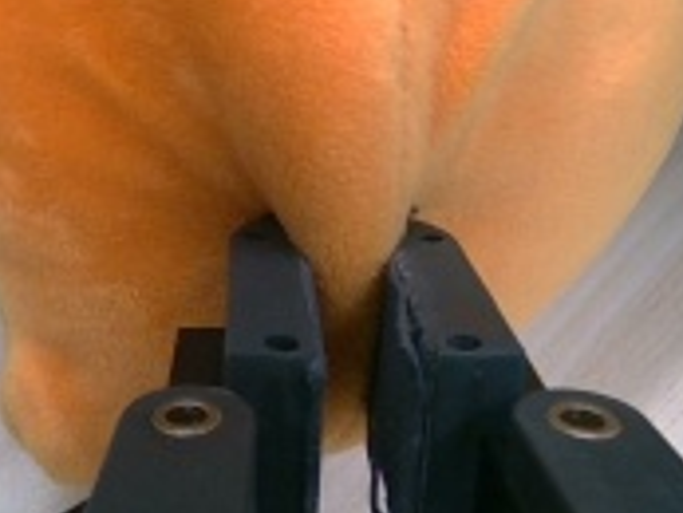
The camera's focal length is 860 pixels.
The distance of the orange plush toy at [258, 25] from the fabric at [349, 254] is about 2.6 centimetres.
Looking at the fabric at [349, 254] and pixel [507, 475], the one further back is the fabric at [349, 254].
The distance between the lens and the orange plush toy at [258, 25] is 8.1 centimetres.
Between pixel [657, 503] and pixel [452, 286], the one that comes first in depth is pixel [657, 503].
